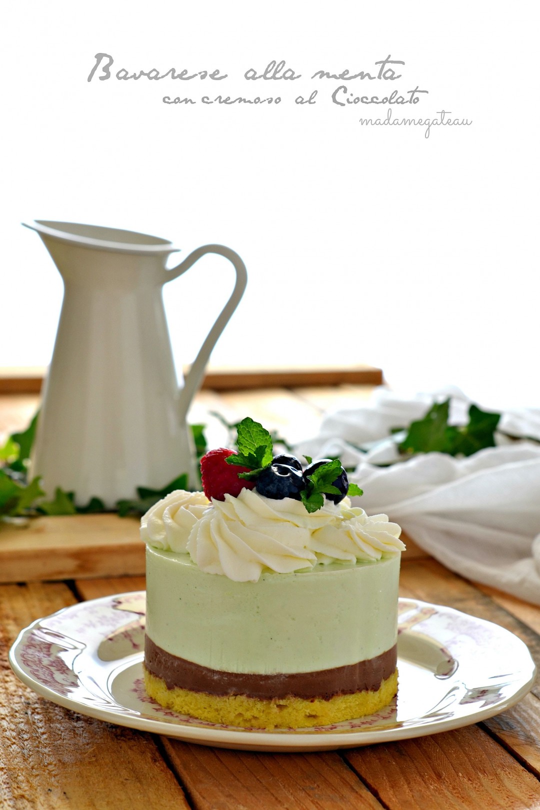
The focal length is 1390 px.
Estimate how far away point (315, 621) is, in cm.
45.0
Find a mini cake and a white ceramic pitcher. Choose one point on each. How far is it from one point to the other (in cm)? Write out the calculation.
Mini cake: pixel (270, 594), depth ≈ 44.7 cm
White ceramic pitcher: pixel (118, 366), depth ≈ 66.5 cm
Difference across the image ≈ 10.7 cm
Depth difference = 66.5 - 44.7 = 21.8 cm
Distance = √(difference across the image² + depth difference²) = √(10.7² + 21.8²) = 24.3 cm
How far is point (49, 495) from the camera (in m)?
0.667
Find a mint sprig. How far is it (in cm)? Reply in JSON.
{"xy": [252, 447], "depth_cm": 47.4}
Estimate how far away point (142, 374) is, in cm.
67.0
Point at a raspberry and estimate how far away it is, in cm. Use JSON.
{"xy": [222, 475], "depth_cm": 46.8}
